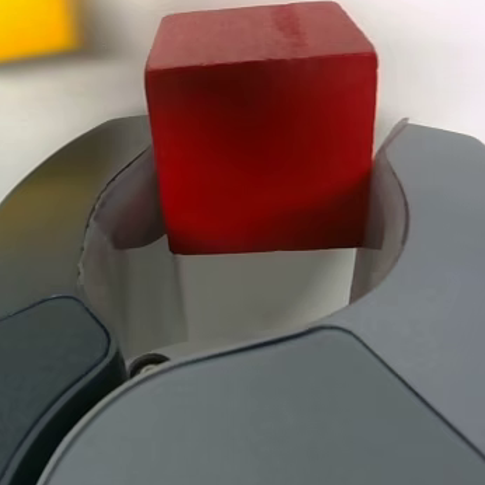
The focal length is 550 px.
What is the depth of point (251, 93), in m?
0.092
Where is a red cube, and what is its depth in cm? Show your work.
Location: (261, 131)
Edge pixels: (152, 136), (375, 122)
Size in the image = √((375 − 152)² + (136 − 122)²) = 223 px
Real size ≈ 3.8 cm
Depth = focal length × real size / size in the image = 550 × 3.8 / 223 = 9.4 cm
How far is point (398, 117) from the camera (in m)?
0.179
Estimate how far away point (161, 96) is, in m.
0.094
